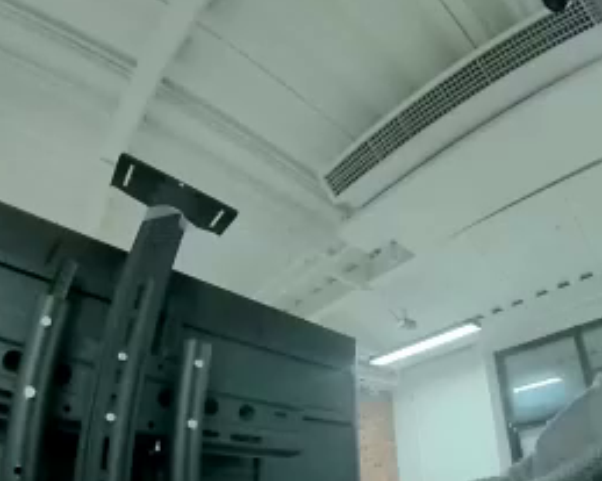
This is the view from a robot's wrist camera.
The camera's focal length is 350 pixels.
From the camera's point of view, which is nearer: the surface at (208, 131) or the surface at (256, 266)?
The surface at (208, 131).
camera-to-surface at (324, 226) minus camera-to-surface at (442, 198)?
Approx. 0.74 m.
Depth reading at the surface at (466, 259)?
Approx. 2.60 m.
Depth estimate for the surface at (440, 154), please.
Approx. 1.56 m.
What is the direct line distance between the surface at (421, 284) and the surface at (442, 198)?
Approx. 1.38 m.
